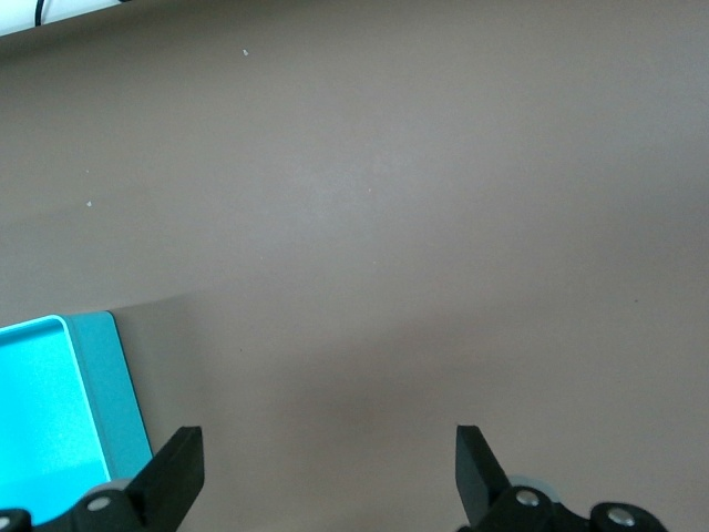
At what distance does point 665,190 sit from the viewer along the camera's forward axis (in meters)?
0.544

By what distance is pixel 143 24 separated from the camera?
0.540 meters

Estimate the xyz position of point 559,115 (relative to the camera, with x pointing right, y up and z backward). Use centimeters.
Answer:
(25.6, 19.6, -54.0)

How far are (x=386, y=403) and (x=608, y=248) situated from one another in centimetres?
35.2

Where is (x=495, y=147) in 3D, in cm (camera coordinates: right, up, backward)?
(17.5, 15.6, -54.4)

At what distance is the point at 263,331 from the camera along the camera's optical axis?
22.15 inches

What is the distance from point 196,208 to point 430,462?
45.4 centimetres

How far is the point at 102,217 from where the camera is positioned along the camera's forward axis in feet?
1.827

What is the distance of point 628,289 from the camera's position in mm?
552

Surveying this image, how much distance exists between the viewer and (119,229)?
0.558 m

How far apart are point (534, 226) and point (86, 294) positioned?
1.941 feet

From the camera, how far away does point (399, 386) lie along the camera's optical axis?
22.22 inches

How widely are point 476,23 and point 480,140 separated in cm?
14.4

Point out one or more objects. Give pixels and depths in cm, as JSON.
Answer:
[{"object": "bin", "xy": [105, 388], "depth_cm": 50.8}]

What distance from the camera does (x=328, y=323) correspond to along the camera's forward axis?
561 millimetres
